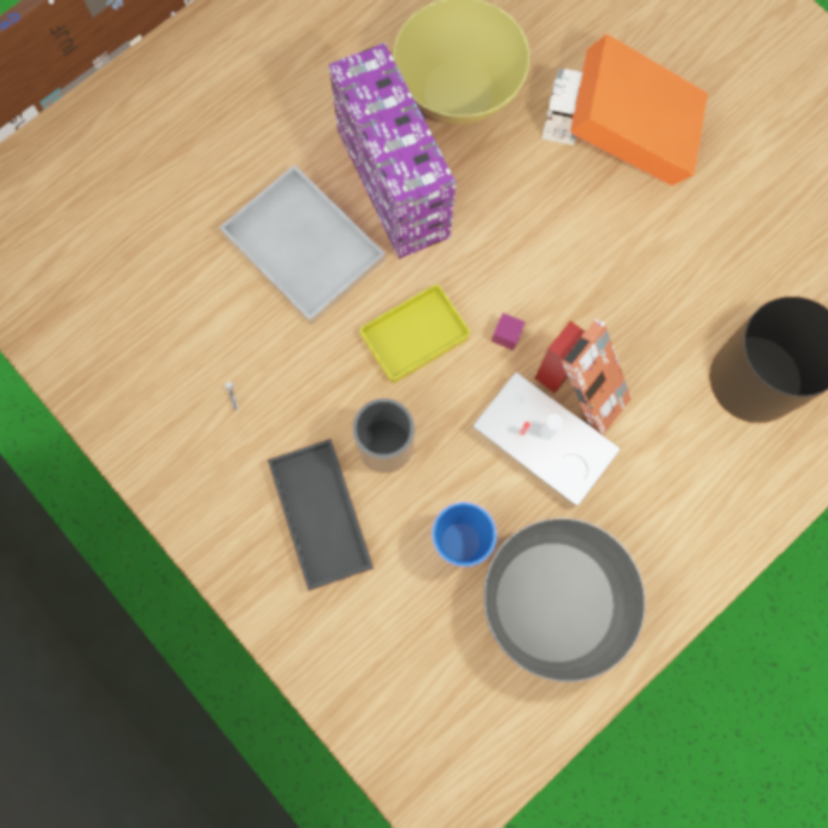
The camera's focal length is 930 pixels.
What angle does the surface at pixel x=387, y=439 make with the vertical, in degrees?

90°.

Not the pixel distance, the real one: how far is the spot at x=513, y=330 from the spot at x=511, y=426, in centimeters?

12.3 centimeters.

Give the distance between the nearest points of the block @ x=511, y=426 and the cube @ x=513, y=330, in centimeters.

3.9 centimeters.

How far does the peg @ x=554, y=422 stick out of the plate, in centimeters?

5.3 centimeters.

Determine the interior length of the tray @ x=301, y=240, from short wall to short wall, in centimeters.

16.6 centimeters.

